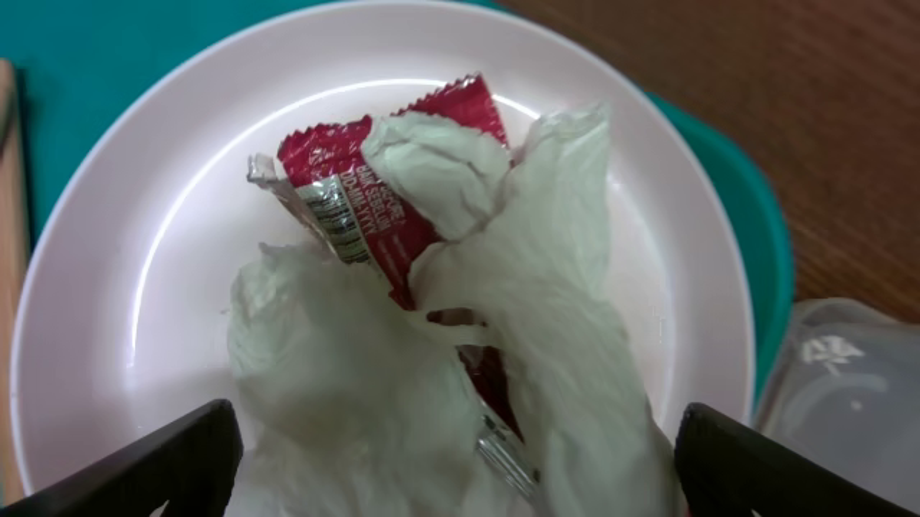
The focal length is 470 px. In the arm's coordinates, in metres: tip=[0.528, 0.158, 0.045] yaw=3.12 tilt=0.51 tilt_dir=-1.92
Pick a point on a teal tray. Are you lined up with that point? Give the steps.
Teal tray: at (91, 72)
Where the gripper would land: (450, 418)
Error right in the image ≈ -0.097 m
Error up in the image ≈ 0.088 m
Image right, in the arm's axes = (cos(yaw), sin(yaw)) = (cos(3.12), sin(3.12)) = (-1.000, 0.022)
Image up, in the arm's axes = (-sin(yaw), cos(yaw)) = (-0.022, -1.000)
Move = error right × image right + error up × image up = -0.097 × (-1.000, 0.022) + 0.088 × (-0.022, -1.000) = (0.095, -0.090) m
Goal = tip + move = (0.528, 0.158) + (0.095, -0.090) = (0.623, 0.068) m
Length of the move = √(0.095² + (-0.090)²) = 0.131 m
Lined up (within 0.02 m)? 0.131 ≥ 0.02, so no
